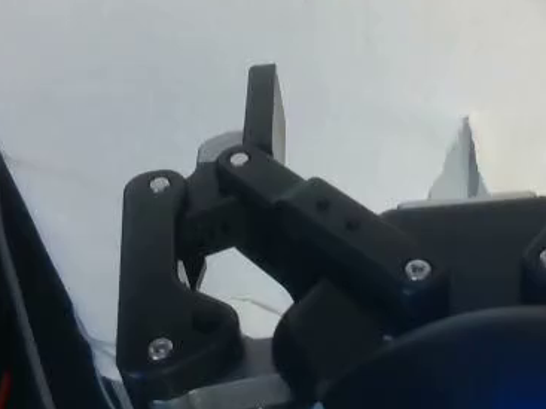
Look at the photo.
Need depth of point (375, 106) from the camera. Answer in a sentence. From the lens, point (375, 106) is about 0.687 m away.
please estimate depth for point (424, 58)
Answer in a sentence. The camera is separated from point (424, 58) by 0.651 m.
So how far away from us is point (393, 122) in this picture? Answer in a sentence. Relative to the camera, point (393, 122) sits at a depth of 0.698 m.
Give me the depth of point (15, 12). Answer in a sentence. The depth of point (15, 12) is 0.645 m.
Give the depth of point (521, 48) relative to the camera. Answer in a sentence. In this image, the depth of point (521, 48) is roughly 0.638 m.
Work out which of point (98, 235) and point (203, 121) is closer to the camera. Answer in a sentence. Comparing how far point (98, 235) and point (203, 121) are from the camera, the nearer is point (203, 121).
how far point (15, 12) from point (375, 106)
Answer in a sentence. The actual distance between point (15, 12) and point (375, 106) is close to 0.267 m.
